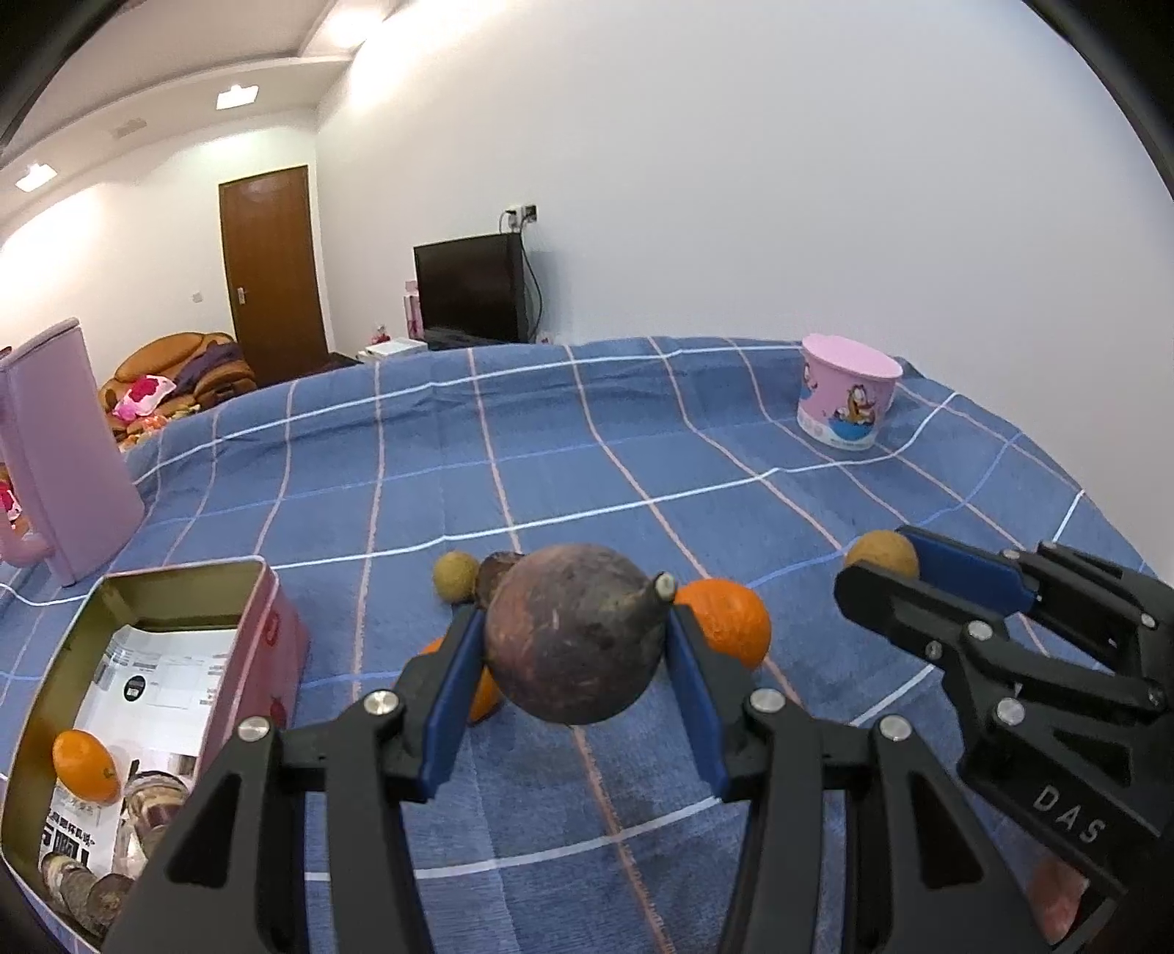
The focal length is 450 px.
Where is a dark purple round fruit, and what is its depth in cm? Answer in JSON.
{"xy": [577, 617], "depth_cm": 9.7}
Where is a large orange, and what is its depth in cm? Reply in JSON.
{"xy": [731, 614], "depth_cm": 16.2}
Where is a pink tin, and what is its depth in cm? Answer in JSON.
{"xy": [850, 379], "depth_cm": 31.6}
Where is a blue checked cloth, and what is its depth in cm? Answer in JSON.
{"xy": [666, 452], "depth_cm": 34.4}
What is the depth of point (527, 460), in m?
0.337
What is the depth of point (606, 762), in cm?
14.3
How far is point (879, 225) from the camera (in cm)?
67.6
